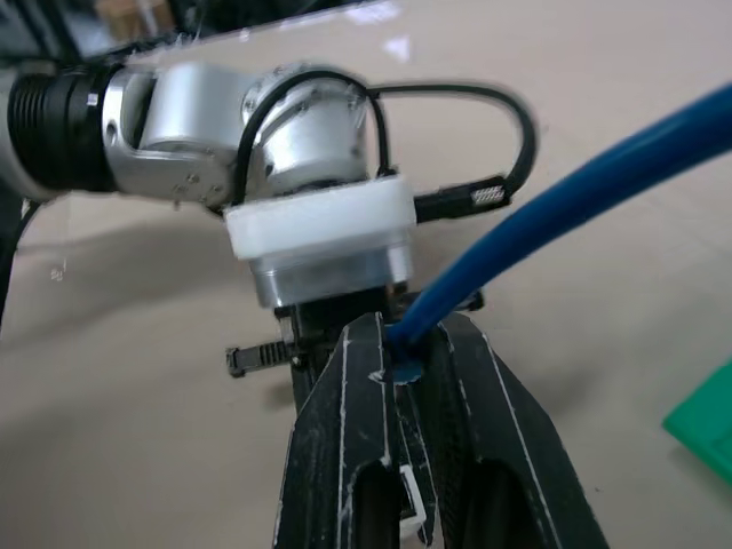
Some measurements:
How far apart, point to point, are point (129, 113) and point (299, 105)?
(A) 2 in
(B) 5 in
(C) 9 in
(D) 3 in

D

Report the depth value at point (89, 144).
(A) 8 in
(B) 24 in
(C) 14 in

A

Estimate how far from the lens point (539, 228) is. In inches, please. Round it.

2 in

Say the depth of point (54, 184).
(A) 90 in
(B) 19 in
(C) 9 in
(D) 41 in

C

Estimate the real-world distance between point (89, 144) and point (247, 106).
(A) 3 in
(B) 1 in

A

